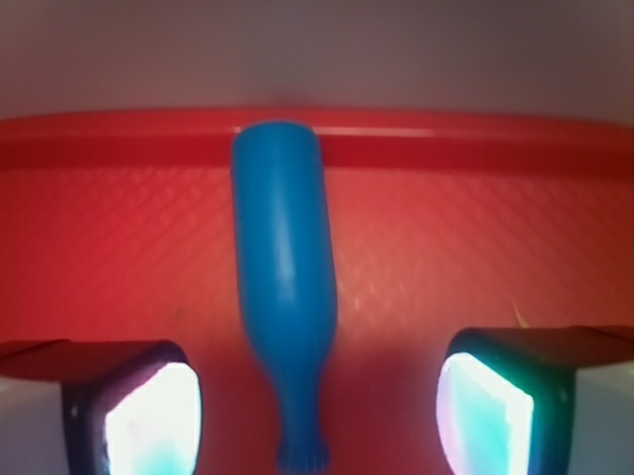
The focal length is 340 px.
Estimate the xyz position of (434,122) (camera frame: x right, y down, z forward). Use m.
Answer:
(0.049, -0.048, 0.141)

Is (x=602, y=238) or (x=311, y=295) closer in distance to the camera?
(x=311, y=295)

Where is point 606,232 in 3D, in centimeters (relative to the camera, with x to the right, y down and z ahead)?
(12.7, -0.2, 14.2)

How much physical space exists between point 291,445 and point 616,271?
0.498ft

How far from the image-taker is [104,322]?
0.413ft

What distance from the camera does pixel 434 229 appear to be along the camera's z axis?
0.14 meters

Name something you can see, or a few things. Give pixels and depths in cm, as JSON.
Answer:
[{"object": "blue bottle", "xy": [284, 268], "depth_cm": 10.9}]

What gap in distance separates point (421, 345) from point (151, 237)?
11.6 cm

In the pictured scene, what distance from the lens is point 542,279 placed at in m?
0.14

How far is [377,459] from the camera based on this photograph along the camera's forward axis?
0.12 m

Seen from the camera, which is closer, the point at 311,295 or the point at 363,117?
the point at 311,295

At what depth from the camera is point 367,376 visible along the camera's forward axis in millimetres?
126

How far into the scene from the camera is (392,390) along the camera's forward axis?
0.12 m

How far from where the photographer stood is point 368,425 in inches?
4.82

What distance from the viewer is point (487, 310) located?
132mm

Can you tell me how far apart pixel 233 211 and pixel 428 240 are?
0.08m

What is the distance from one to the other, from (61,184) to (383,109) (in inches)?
5.67
